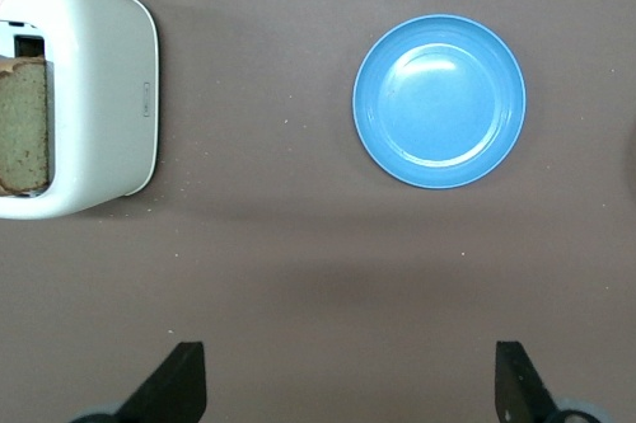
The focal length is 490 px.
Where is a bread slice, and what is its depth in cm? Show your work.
Position in the image: (10, 99)
Opposite edges: (7, 59), (11, 193)
Apparent size = √((11 − 7)² + (193 − 59)²) = 134 px
Real size ≈ 10.3 cm
Depth = focal length × real size / apparent size = 490 × 10.3 / 134 = 37.7 cm
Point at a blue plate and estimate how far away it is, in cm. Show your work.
Position in the image: (439, 89)
Opposite edges: (440, 15), (440, 187)
Apparent size = 187 − 15 = 172 px
Real size ≈ 19.8 cm
Depth = focal length × real size / apparent size = 490 × 19.8 / 172 = 56.4 cm
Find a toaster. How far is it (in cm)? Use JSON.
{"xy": [92, 32], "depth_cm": 43.4}
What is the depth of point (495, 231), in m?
0.61
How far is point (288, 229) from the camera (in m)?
0.61
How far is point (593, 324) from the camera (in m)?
0.63
